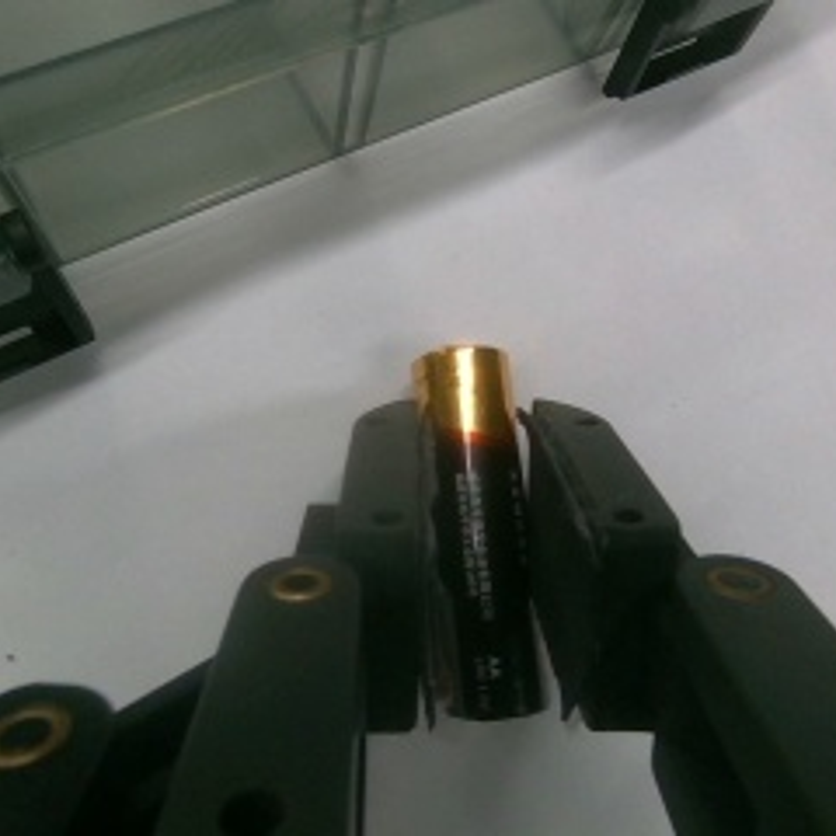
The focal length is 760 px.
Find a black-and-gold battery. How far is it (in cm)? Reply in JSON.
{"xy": [485, 646], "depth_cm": 8.8}
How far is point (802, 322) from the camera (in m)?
0.131
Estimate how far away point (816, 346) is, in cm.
13.0
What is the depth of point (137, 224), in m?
0.107
